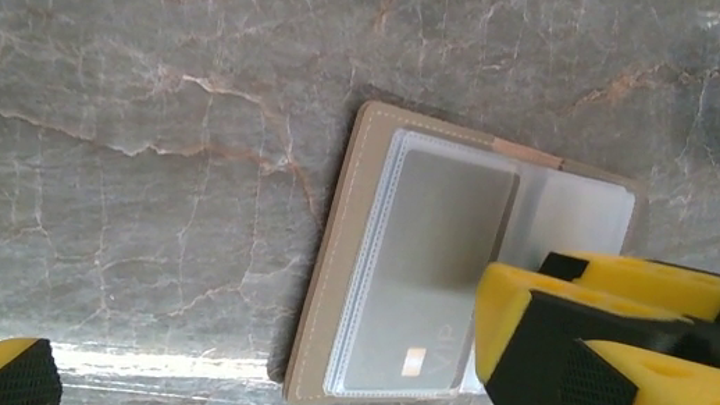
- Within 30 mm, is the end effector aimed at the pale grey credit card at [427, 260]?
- No.
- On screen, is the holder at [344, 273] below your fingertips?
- No.
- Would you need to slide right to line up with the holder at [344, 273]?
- Yes.
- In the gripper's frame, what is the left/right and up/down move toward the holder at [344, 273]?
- Right 12 mm / down 40 mm.
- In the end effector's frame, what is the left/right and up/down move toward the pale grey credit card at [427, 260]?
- Right 42 mm / down 43 mm.
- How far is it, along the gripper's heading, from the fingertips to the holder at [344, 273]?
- 79 mm.
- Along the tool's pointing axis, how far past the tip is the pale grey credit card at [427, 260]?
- 90 mm.
